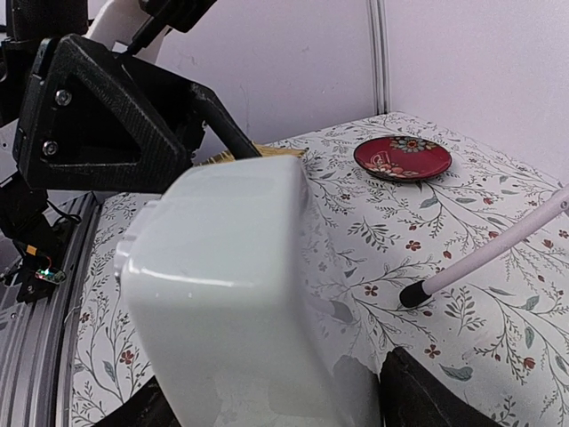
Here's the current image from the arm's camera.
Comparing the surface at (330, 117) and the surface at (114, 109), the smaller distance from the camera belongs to the surface at (114, 109).
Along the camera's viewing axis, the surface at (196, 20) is 13.5 cm out.
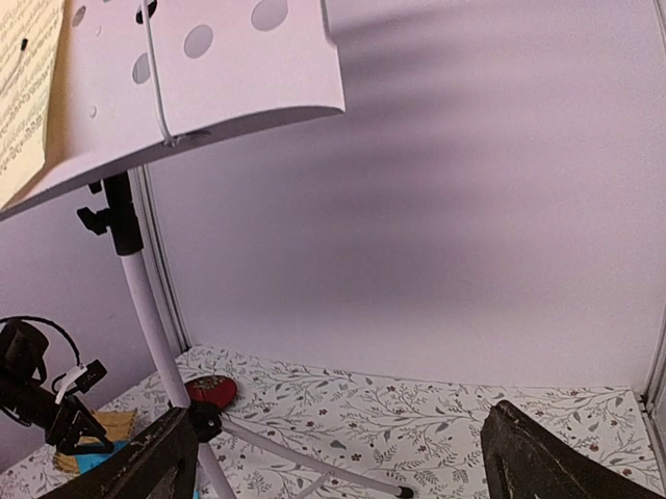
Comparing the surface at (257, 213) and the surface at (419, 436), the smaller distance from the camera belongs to the surface at (419, 436).
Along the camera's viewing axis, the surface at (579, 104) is 42.5 cm out.
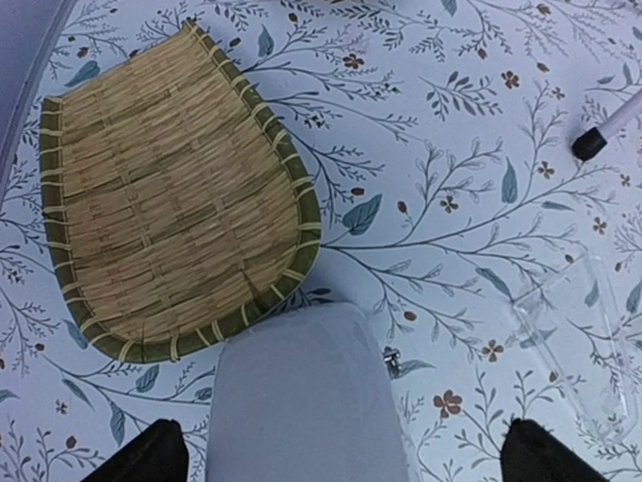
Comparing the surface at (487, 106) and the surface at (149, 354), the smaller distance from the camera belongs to the surface at (149, 354).
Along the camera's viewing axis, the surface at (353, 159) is 27.9 cm out.
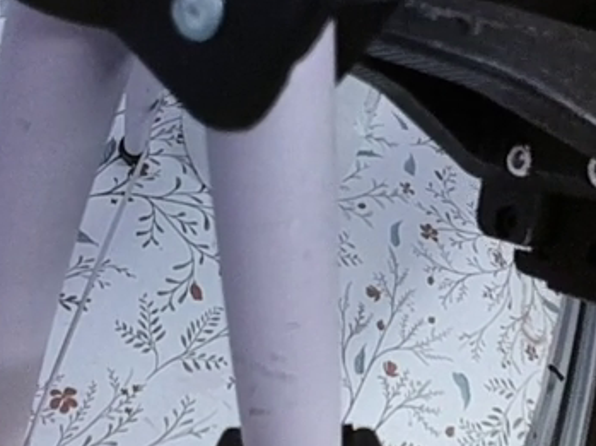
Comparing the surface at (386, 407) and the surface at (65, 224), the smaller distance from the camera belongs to the surface at (65, 224).
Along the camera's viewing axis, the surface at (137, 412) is 27.0 cm out.
